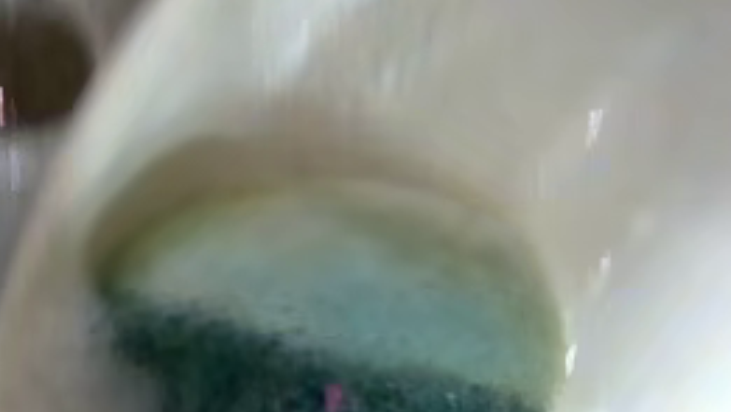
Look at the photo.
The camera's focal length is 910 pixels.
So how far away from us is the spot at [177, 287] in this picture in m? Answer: 0.09 metres
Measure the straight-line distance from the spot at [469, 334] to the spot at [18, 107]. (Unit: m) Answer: 0.05 metres
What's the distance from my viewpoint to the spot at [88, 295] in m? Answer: 0.09 metres
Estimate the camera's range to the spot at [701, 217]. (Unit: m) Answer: 0.10 metres
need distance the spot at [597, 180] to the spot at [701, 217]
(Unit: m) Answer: 0.01 metres
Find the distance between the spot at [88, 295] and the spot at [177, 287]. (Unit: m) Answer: 0.01 metres
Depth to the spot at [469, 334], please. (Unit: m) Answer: 0.09 metres
